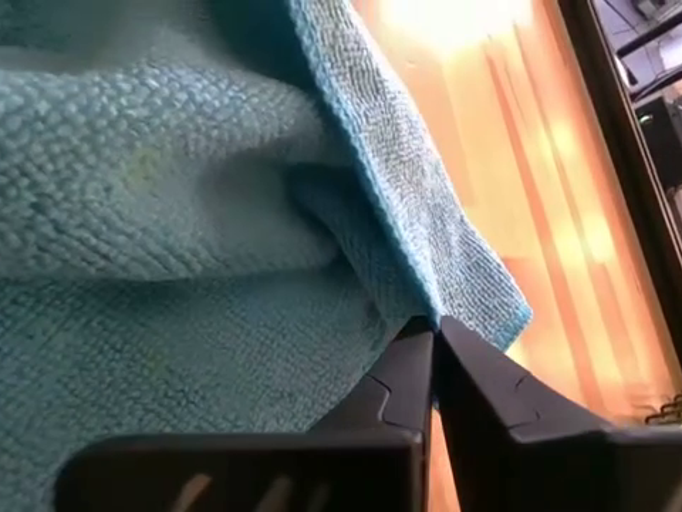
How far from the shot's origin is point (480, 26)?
0.735 ft

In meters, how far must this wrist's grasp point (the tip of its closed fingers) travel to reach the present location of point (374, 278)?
0.022

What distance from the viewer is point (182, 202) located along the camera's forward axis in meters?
0.095

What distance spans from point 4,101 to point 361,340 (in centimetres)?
8.5

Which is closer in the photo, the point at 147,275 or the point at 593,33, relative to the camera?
the point at 147,275

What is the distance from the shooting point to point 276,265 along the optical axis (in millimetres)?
113

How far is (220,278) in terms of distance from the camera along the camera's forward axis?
105 millimetres

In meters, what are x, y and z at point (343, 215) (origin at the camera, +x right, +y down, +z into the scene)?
(0.001, -0.010, 0.120)

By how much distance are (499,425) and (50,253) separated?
2.94 inches

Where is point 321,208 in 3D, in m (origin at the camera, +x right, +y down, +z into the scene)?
(-0.005, -0.012, 0.120)

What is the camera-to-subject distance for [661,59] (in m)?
3.242

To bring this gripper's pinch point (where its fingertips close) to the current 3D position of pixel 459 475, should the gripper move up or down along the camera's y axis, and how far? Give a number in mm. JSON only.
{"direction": "down", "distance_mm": 21}

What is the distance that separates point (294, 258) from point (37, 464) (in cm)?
6.2

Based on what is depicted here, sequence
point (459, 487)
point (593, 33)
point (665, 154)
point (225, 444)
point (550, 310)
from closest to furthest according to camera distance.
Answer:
point (225, 444), point (459, 487), point (550, 310), point (593, 33), point (665, 154)

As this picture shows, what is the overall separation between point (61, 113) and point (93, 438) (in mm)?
56

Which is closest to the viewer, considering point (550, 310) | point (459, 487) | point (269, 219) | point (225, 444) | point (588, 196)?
point (225, 444)

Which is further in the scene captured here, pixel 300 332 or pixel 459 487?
pixel 300 332

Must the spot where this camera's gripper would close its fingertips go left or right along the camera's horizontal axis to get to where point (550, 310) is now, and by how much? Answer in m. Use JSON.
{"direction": "right", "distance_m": 0.067}

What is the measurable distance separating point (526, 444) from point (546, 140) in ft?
0.722

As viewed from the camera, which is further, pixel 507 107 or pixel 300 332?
pixel 507 107

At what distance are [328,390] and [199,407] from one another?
0.100 feet

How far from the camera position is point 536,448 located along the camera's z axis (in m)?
0.049

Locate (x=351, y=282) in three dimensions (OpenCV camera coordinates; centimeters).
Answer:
(0.3, 0.7, 12.5)

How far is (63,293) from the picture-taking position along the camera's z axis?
8.8cm

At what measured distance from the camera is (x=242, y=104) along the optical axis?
10.1 centimetres

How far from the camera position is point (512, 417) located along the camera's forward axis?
0.195 feet

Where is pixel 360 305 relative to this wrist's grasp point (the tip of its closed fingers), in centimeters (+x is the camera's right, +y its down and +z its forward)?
(-1.7, -0.6, 1.6)
